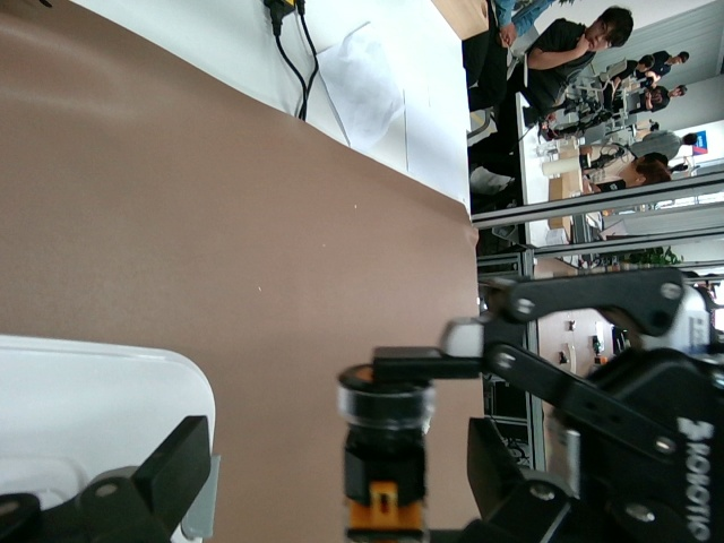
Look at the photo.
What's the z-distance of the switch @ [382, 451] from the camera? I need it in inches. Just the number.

8.4

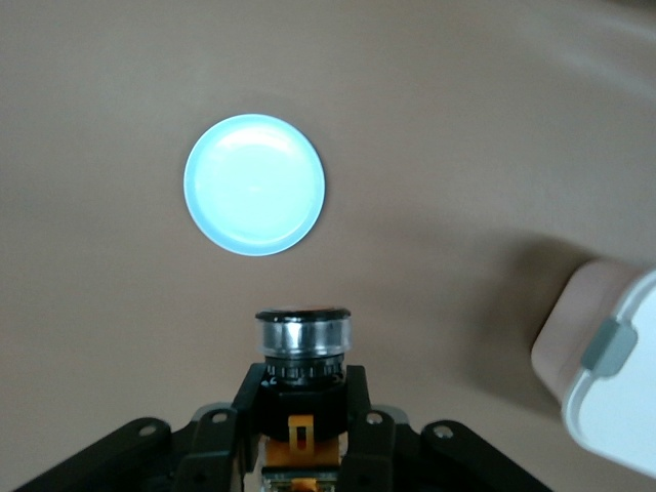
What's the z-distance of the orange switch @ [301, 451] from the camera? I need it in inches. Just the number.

5.1

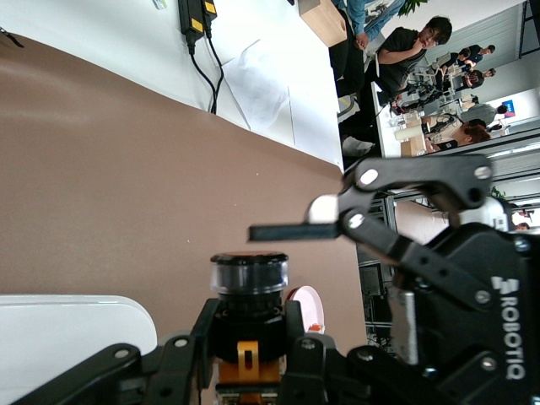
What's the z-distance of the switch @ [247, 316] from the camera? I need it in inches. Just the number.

5.3

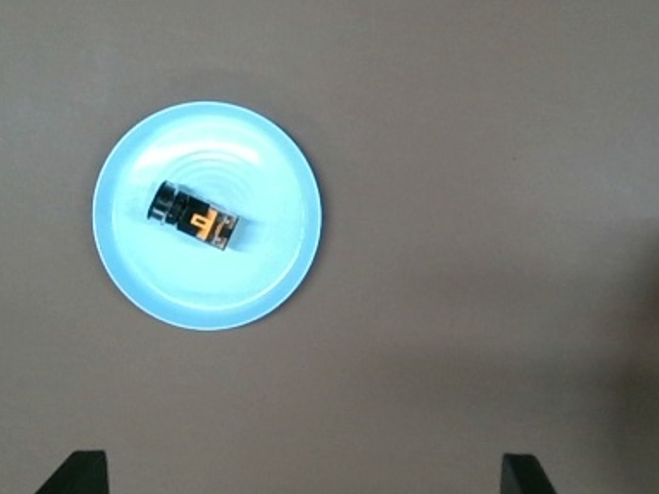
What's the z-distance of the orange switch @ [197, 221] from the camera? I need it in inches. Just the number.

20.6

